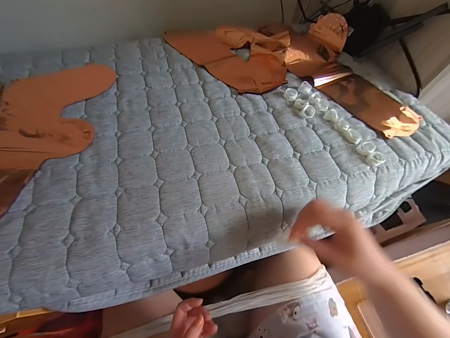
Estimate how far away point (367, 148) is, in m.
0.376
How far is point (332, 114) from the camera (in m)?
0.420
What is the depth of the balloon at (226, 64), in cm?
53.0
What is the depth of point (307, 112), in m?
0.420
